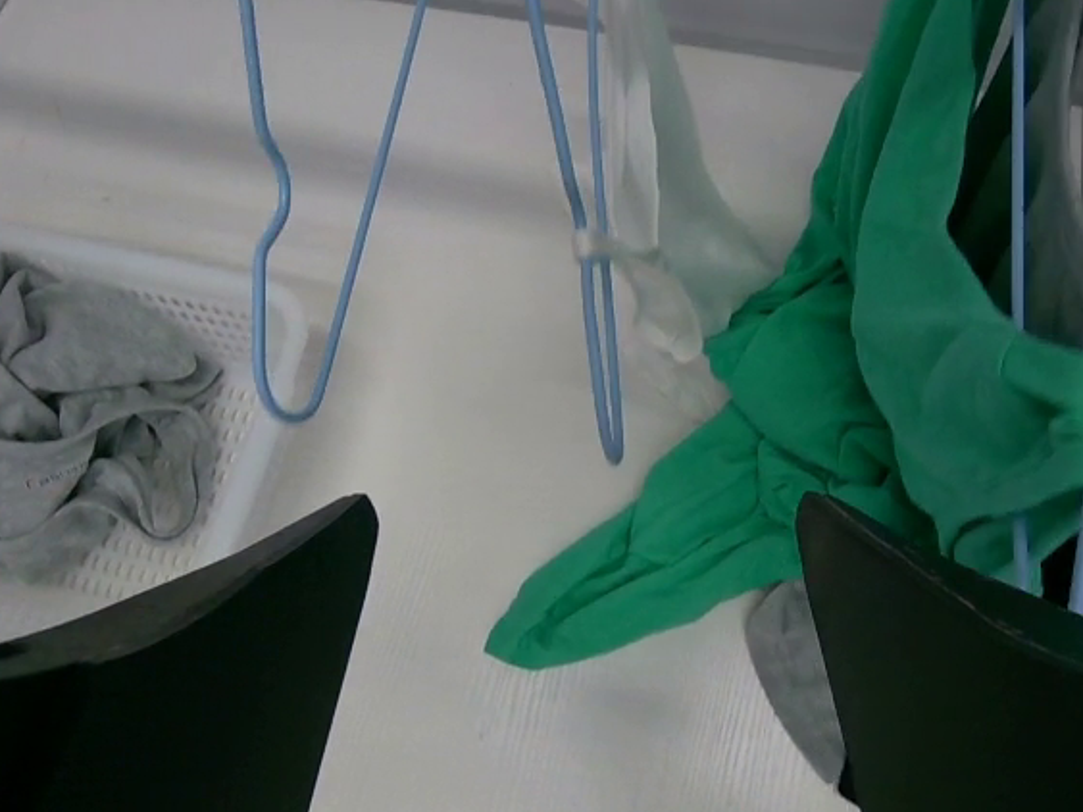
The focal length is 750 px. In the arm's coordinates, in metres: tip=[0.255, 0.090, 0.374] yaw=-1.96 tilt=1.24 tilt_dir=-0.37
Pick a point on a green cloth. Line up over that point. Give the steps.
Green cloth: at (887, 393)
Spot straight below the gripper: (615, 642)
Gap right in the image ≈ 0.116 m
Gap up in the image ≈ 0.082 m
Image right, in the arm's axes = (cos(yaw), sin(yaw)) = (cos(-1.96), sin(-1.96)) = (-0.379, -0.925)
Image up, in the arm's axes = (-sin(yaw), cos(yaw)) = (0.925, -0.379)
Move = gap right · image right + gap up · image up = 0.116 · (-0.379, -0.925) + 0.082 · (0.925, -0.379) = (0.032, -0.138) m
Goal = tip + move = (0.255, 0.090) + (0.032, -0.138) = (0.287, -0.048) m
Distance to move = √(0.032² + (-0.138)²) = 0.142 m
Lined up already (within 0.02 m)? 0.142 ≥ 0.02, so no
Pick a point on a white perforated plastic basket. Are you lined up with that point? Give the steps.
White perforated plastic basket: at (208, 299)
Spot straight below the gripper: (615, 642)
Gap right in the image ≈ -0.265 m
Gap up in the image ≈ 0.210 m
Image right, in the arm's axes = (cos(yaw), sin(yaw)) = (cos(-1.96), sin(-1.96)) = (-0.379, -0.925)
Image up, in the arm's axes = (-sin(yaw), cos(yaw)) = (0.925, -0.379)
Move = gap right · image right + gap up · image up = -0.265 · (-0.379, -0.925) + 0.210 · (0.925, -0.379) = (0.295, 0.166) m
Goal = tip + move = (0.255, 0.090) + (0.295, 0.166) = (0.550, 0.256) m
Distance to move = √(0.295² + 0.166²) = 0.338 m
Lined up (within 0.02 m)? 0.338 ≥ 0.02, so no
